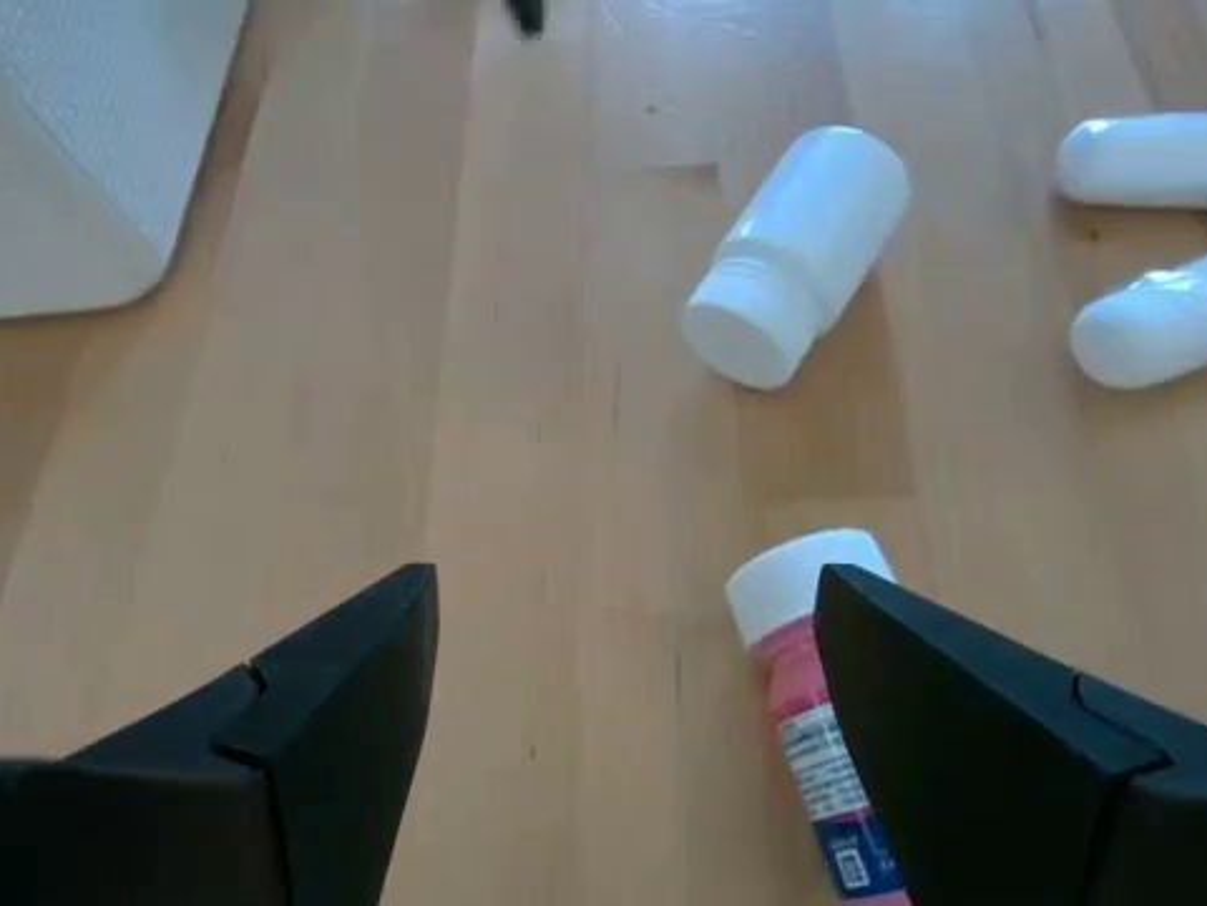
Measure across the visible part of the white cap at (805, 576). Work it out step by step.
Actual size ~ 3.8 cm
Endpoints: (732, 611), (877, 542)
Size in pixels = sqrt((877 - 732)**2 + (611 - 542)**2) = 161 px
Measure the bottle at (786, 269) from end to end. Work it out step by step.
Actual size ~ 8.1 cm
Endpoints: (720, 370), (874, 138)
Size in pixels = sqrt((874 - 720)**2 + (370 - 138)**2) = 278 px
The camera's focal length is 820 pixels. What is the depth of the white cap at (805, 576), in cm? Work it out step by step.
Distance = focal length * actual size / size in pixels = 820 * 3.8 / 161 = 19.4 cm
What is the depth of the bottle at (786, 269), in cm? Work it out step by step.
Distance = focal length * actual size / size in pixels = 820 * 8.1 / 278 = 23.9 cm
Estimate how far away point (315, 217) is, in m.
0.312
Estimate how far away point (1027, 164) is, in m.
0.271
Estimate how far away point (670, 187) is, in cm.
29.0
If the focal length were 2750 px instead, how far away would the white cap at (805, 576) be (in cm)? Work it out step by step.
Distance = focal length * actual size / size in pixels = 2750 * 3.8 / 161 = 64.9 cm
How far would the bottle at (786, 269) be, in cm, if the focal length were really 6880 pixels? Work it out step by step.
Distance = focal length * actual size / size in pixels = 6880 * 8.1 / 278 = 200.5 cm
